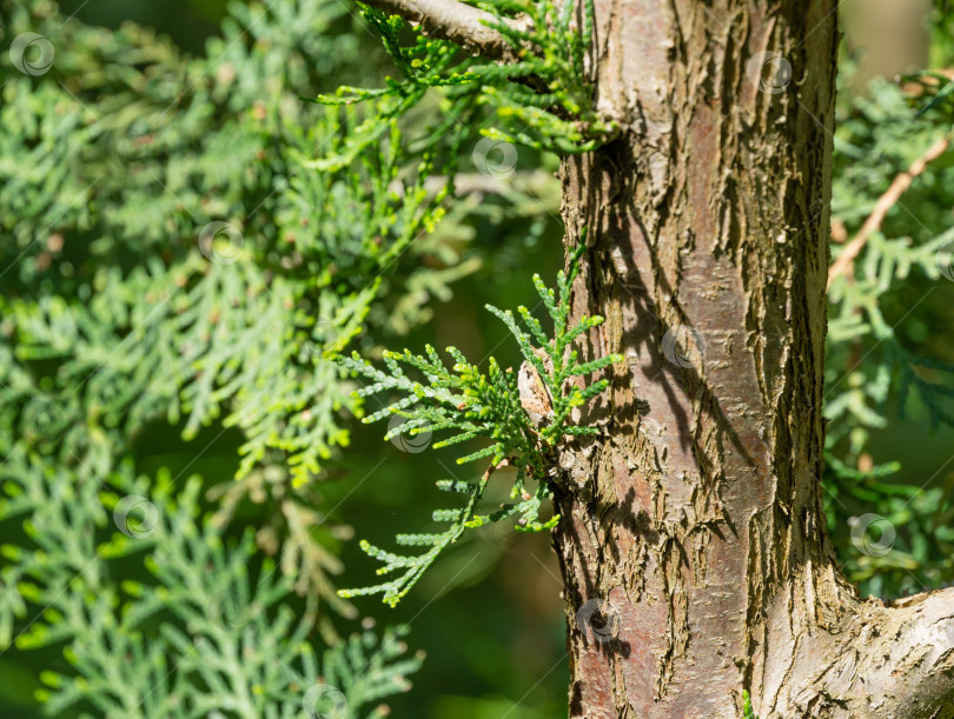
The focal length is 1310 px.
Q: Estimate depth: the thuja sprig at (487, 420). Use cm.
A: About 36.4 centimetres.
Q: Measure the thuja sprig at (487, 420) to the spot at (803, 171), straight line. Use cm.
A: Just about 10.8 centimetres.
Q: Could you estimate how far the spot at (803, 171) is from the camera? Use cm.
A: 34.3 centimetres, roughly.
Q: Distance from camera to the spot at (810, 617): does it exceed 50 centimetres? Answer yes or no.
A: no
